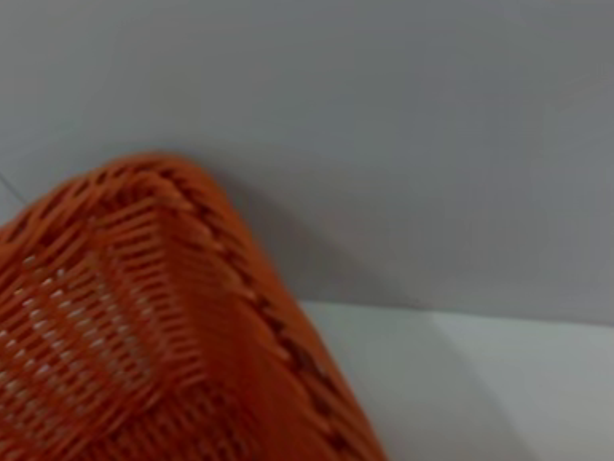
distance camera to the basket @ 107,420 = 361mm
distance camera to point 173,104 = 271mm
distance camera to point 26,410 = 347mm
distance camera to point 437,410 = 330mm
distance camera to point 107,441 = 362mm
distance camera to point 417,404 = 334mm
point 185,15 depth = 235mm
